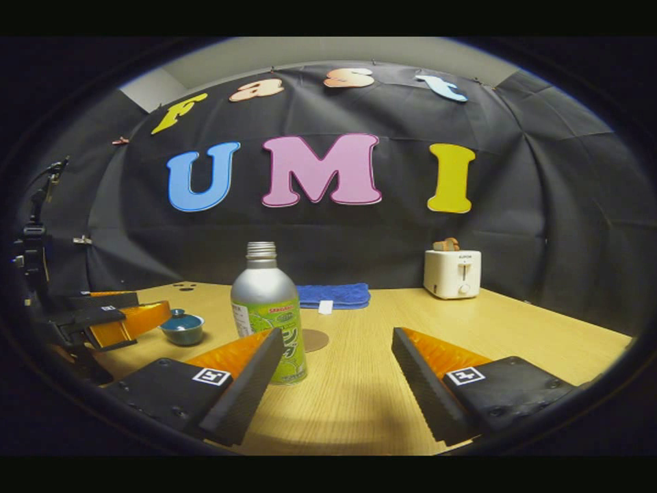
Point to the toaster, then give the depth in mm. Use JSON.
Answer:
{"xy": [452, 273], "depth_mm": 481}

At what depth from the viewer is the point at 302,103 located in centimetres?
60.1

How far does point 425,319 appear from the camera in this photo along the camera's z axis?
398 millimetres

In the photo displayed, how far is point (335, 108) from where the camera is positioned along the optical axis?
596 mm

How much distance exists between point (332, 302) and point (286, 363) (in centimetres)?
34.5

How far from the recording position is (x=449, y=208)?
0.602m

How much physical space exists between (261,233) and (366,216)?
0.343 metres

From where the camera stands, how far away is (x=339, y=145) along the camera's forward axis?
612 mm

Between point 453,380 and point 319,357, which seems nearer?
point 453,380

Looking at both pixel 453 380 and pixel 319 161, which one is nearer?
pixel 453 380

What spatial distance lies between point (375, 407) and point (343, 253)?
0.546 m

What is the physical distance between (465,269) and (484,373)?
49.3 cm

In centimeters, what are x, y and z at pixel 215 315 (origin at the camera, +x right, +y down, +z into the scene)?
(-26.4, 18.1, 43.5)

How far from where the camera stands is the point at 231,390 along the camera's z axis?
0.064 m

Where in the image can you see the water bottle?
(263,284)

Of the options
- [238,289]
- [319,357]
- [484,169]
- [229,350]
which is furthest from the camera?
[484,169]

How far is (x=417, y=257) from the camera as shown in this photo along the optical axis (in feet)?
2.176

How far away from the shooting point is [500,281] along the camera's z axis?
23.41 inches

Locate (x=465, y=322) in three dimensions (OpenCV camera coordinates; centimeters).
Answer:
(27.0, 17.0, 34.3)
